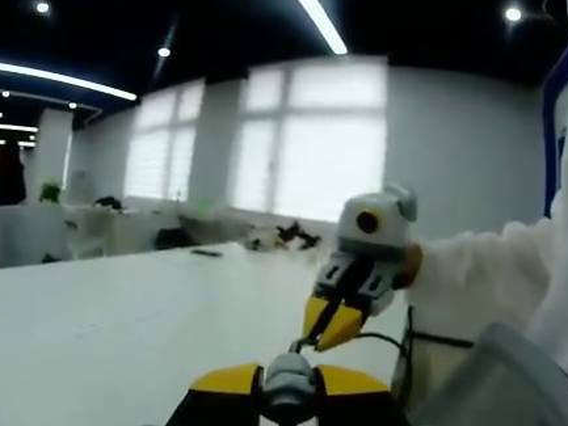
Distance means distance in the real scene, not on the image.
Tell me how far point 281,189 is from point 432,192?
4.802 feet

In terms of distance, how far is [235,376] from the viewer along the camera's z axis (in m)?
0.087

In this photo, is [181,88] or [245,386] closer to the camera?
[245,386]

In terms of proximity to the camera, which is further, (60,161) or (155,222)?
(60,161)

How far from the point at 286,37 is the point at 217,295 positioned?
3048mm

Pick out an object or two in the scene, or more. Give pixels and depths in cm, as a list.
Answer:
- gland (289, 378): 9.0 cm

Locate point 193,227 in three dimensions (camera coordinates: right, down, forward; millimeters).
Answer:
(-944, 139, 2795)

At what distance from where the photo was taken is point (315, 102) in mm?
2688

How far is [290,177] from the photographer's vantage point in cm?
277.9

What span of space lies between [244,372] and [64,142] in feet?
19.477

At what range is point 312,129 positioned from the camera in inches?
106.06

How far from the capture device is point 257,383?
0.290ft

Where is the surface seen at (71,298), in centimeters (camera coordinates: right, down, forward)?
(-59.6, 21.9, 58.1)

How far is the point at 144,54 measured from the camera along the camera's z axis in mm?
3073

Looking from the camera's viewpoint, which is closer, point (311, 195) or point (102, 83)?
point (311, 195)

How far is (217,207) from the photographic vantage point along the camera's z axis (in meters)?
3.123

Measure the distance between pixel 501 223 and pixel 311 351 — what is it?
2.306 m

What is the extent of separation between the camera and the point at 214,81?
3.234 metres
